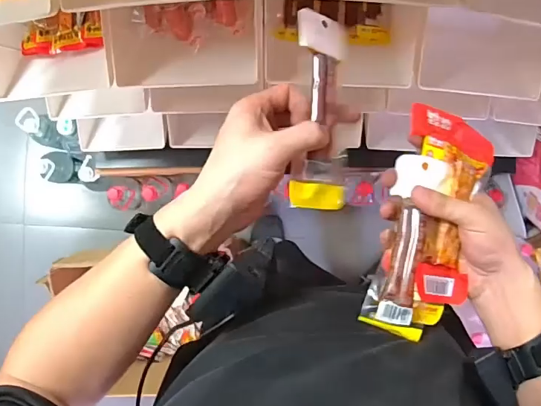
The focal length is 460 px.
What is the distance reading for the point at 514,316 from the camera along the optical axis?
0.365 meters

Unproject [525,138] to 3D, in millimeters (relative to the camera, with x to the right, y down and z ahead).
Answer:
(602, -159, 953)

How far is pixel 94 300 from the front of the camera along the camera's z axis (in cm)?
32.8

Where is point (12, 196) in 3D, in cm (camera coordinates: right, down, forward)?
(-88.1, -3.3, 138.0)

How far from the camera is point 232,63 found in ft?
2.239

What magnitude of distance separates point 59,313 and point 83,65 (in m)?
0.482

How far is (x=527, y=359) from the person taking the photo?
0.349 metres

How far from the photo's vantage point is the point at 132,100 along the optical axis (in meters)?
0.829

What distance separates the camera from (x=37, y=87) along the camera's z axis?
25.51 inches

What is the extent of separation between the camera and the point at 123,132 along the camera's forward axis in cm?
99.5

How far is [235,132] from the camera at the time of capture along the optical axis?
13.90 inches

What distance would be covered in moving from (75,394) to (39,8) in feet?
1.590

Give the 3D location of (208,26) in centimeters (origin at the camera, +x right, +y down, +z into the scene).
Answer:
(-9.7, -27.3, 66.7)

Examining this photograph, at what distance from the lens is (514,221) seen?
1.190 meters
